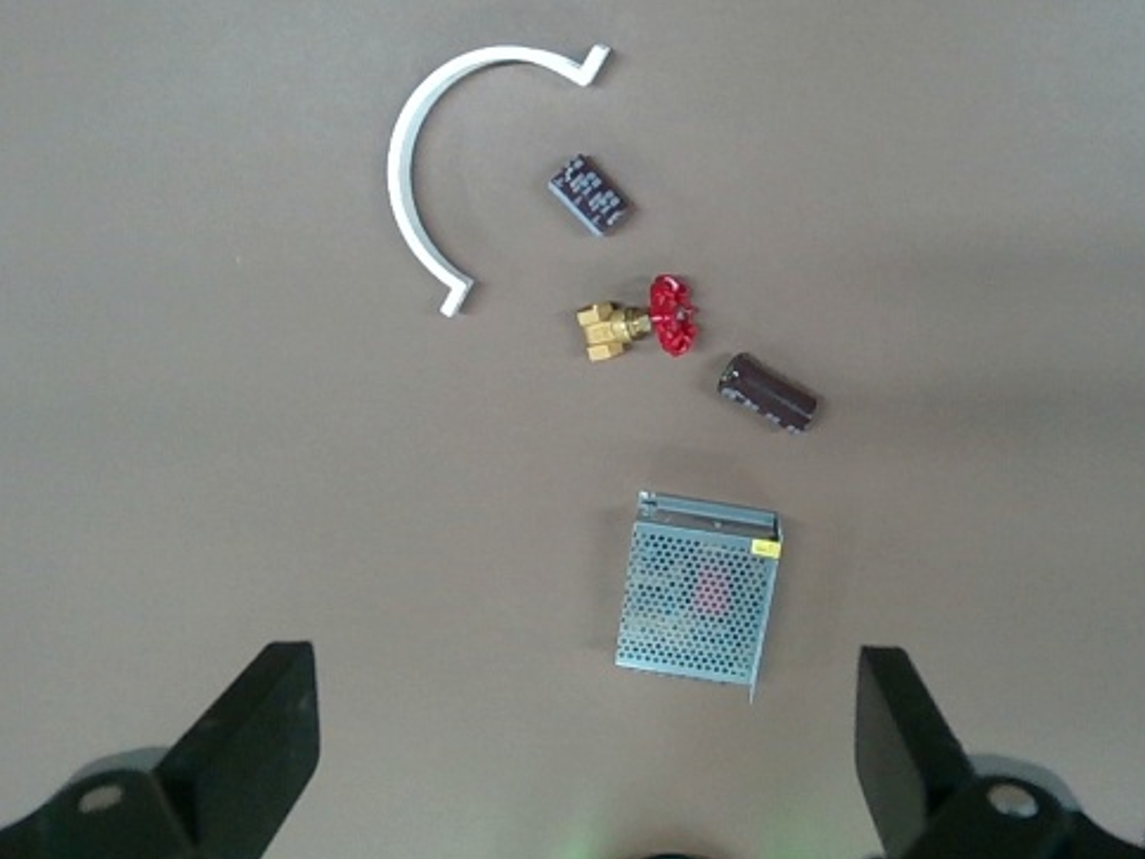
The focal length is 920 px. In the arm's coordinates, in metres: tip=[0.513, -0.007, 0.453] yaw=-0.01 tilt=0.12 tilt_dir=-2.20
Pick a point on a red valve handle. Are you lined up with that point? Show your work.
Red valve handle: at (670, 311)
Going straight down, the gripper lands at: (674, 326)
Gap right in the picture ~ -0.002 m
Gap up in the picture ~ 0.010 m
Picture right, in the arm's axes = (cos(yaw), sin(yaw)) = (cos(-0.01), sin(-0.01)) = (1.000, -0.010)
Picture up, in the arm's axes = (-sin(yaw), cos(yaw)) = (0.010, 1.000)
Move = gap right * picture right + gap up * picture up = -0.002 * (1.000, -0.010) + 0.010 * (0.010, 1.000) = (-0.002, 0.010) m
Target = tip + move = (0.513, -0.007) + (-0.002, 0.010) = (0.511, 0.003) m
Length of the move = sqrt((-0.002)**2 + 0.010**2) = 0.010 m
Lined up (within 0.02 m)? 0.010 < 0.02, so yes
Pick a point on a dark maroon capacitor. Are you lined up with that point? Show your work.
Dark maroon capacitor: at (748, 382)
Going straight down, the gripper lands at: (674, 326)
Gap right in the picture ~ 0.046 m
Gap up in the picture ~ -0.042 m
Picture right, in the arm's axes = (cos(yaw), sin(yaw)) = (cos(-0.01), sin(-0.01)) = (1.000, -0.010)
Picture up, in the arm's axes = (-sin(yaw), cos(yaw)) = (0.010, 1.000)
Move = gap right * picture right + gap up * picture up = 0.046 * (1.000, -0.010) + (-0.042) * (0.010, 1.000) = (0.046, -0.042) m
Target = tip + move = (0.513, -0.007) + (0.046, -0.042) = (0.559, -0.049) m
Length of the move = sqrt(0.046**2 + (-0.042)**2) = 0.062 m
Lined up (within 0.02 m)? 0.062 >= 0.02, so no
